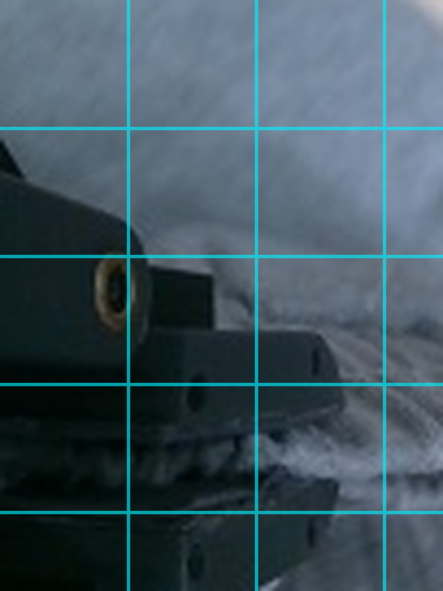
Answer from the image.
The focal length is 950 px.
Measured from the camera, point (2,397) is 0.080 metres away.
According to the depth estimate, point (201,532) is 0.076 metres from the camera.
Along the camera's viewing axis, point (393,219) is 0.244 metres out.
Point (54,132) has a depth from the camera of 0.206 metres.
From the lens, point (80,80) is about 0.208 metres away.
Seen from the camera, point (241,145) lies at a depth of 0.225 metres.
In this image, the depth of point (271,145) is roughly 0.228 metres.
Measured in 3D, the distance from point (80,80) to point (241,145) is 0.040 metres.
